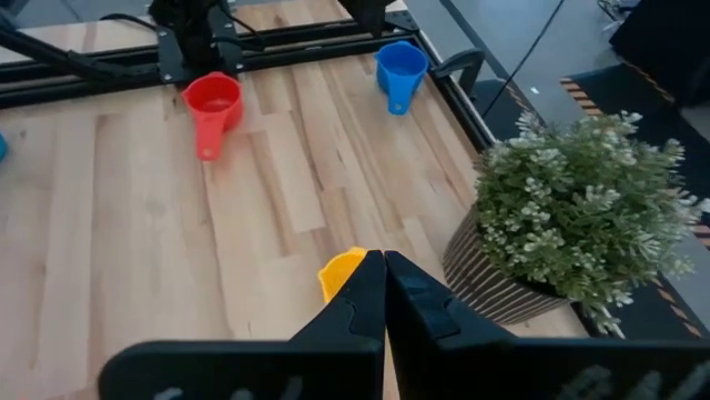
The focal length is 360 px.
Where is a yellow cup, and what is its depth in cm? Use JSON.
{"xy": [334, 276], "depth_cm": 39.9}
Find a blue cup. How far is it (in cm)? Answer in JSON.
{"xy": [403, 62], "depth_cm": 58.6}
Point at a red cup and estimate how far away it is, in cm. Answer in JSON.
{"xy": [213, 93], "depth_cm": 52.7}
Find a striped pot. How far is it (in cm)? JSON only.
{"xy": [504, 300], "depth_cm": 35.1}
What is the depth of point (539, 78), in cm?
200.4
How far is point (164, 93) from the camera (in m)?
0.55
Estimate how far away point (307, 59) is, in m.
0.61
